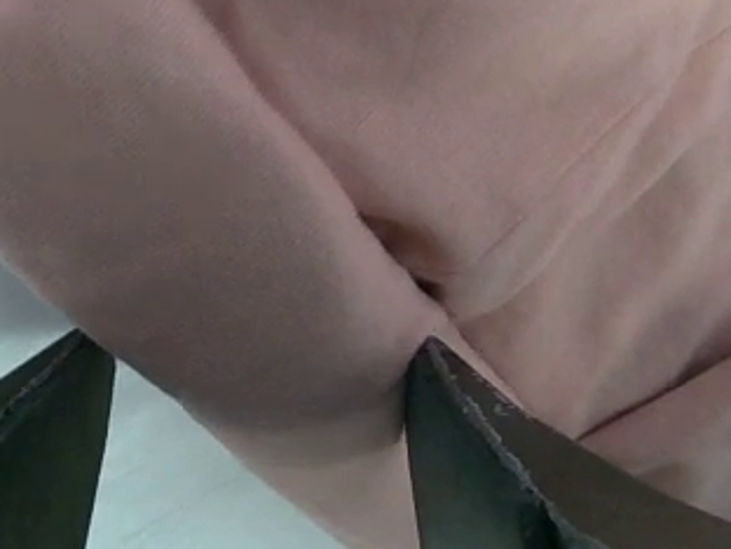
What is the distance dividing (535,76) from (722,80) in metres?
0.042

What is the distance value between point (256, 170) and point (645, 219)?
0.092 meters

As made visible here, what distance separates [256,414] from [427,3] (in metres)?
0.071

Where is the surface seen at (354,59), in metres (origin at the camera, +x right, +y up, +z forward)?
(-0.002, 0.034, 0.145)

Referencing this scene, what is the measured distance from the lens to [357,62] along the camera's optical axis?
0.146 metres

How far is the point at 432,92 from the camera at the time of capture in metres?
0.151

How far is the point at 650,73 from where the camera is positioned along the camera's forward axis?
164mm

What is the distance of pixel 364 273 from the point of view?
144 mm

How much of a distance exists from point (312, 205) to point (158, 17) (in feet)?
0.115

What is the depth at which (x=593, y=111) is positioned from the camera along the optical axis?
164 millimetres

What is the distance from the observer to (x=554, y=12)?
0.487ft

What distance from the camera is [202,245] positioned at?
0.132 meters

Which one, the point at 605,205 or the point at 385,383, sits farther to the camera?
the point at 605,205

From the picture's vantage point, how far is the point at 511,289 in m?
0.178

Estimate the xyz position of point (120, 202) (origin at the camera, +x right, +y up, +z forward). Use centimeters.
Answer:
(-3.4, 1.0, 12.6)

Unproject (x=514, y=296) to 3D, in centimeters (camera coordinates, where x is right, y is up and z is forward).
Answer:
(2.9, -0.4, 18.2)

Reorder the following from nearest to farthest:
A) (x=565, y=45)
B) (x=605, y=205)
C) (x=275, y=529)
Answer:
(x=565, y=45) → (x=605, y=205) → (x=275, y=529)

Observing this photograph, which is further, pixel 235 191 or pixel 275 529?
pixel 275 529

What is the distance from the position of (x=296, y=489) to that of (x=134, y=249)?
0.196 ft

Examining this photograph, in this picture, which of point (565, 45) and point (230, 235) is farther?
point (565, 45)

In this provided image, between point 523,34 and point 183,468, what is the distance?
4.09 inches

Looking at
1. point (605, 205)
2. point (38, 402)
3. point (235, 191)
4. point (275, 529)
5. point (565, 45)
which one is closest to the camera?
point (38, 402)

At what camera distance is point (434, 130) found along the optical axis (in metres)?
0.154
